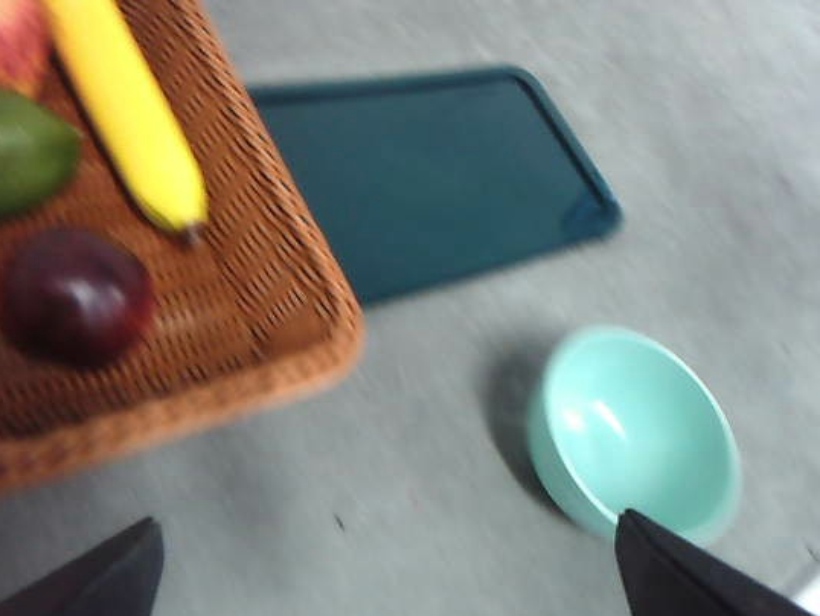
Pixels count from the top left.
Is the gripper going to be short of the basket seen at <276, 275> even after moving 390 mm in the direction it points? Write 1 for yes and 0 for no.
0
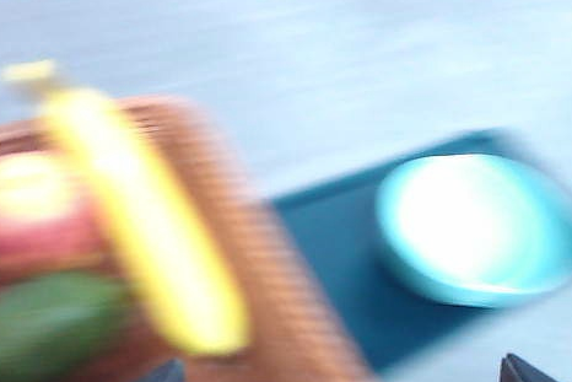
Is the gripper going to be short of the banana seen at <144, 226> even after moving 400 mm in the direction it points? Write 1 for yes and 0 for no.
0
